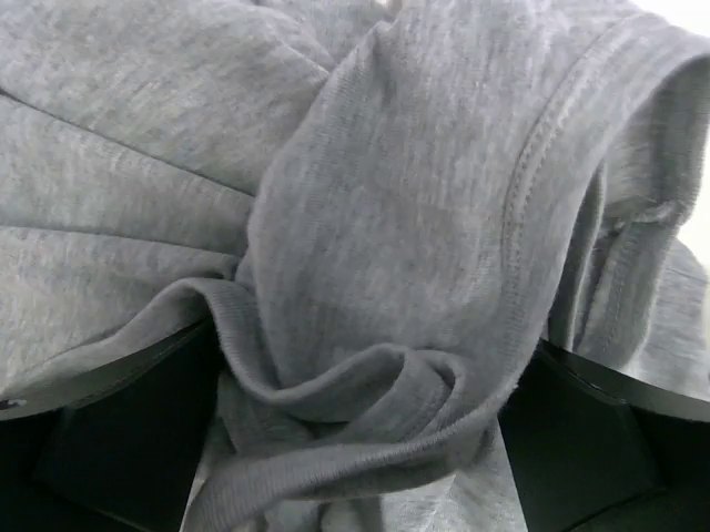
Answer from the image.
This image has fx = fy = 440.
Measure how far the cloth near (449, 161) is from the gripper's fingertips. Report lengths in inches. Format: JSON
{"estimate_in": 2.8}
